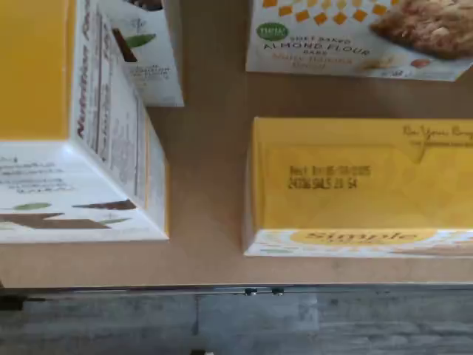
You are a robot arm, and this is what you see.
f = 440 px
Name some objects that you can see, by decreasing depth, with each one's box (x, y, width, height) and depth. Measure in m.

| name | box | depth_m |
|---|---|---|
| yellow and white box | [246, 0, 227, 81] | 0.277 |
| yellow and white box | [100, 0, 84, 106] | 0.224 |
| yellow and white box | [244, 118, 229, 139] | 0.168 |
| yellow and white box | [0, 0, 168, 243] | 0.117 |

